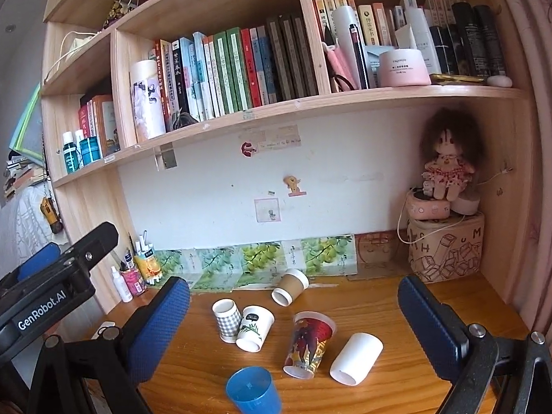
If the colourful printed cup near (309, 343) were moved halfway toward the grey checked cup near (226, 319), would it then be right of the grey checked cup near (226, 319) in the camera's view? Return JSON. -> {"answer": "yes"}
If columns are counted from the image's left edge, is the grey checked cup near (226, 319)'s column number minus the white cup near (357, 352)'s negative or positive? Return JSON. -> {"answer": "negative"}
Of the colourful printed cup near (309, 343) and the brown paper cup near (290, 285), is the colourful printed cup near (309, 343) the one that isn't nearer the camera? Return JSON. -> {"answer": "no"}
